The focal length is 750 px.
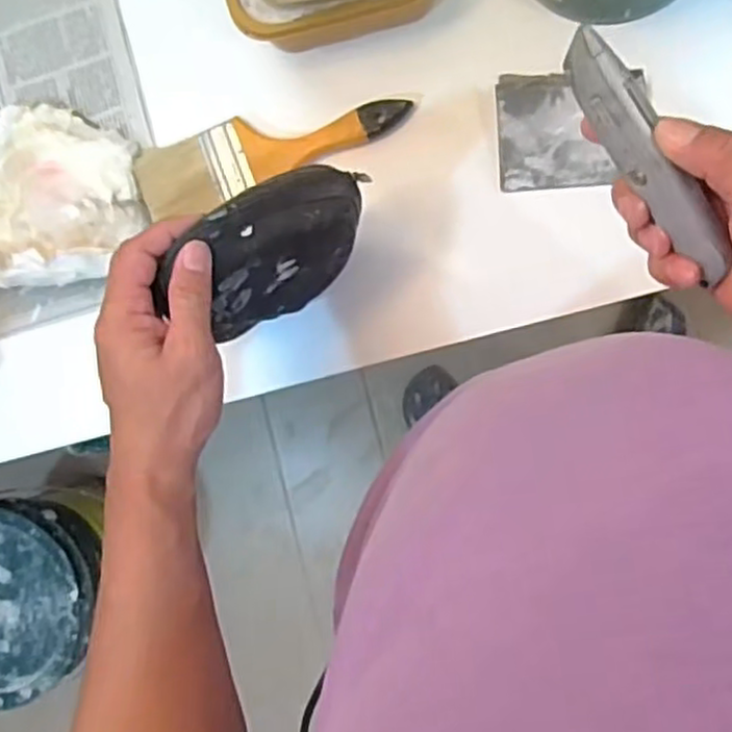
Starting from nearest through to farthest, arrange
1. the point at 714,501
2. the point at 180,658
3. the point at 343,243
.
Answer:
the point at 714,501, the point at 180,658, the point at 343,243

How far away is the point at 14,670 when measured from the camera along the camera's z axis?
118.2 centimetres

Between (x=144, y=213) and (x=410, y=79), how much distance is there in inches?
9.42

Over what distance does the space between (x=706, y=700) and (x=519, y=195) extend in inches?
17.28

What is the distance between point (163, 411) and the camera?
42.4 cm

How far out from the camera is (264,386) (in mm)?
616

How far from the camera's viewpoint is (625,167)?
0.36 m

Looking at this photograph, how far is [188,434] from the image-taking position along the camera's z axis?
43.3 cm

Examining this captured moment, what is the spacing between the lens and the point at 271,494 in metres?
1.42

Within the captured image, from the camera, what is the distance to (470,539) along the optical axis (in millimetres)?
270

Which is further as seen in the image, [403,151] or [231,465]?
[231,465]

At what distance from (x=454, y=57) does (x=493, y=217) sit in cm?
13.1

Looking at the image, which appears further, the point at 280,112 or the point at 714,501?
the point at 280,112

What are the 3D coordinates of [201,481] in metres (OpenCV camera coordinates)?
(-0.294, 0.204, 1.399)

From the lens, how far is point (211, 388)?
437 mm

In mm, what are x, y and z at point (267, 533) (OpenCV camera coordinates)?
(-179, 303, 1428)

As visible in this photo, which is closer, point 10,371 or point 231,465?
point 10,371

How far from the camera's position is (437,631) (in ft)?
0.78

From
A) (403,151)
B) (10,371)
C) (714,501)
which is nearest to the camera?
(714,501)

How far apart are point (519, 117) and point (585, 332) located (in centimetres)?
75.9

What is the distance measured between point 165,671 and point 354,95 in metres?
0.43

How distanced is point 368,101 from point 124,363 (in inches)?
11.42

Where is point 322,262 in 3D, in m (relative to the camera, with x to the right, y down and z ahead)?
(-0.030, -0.073, 0.523)
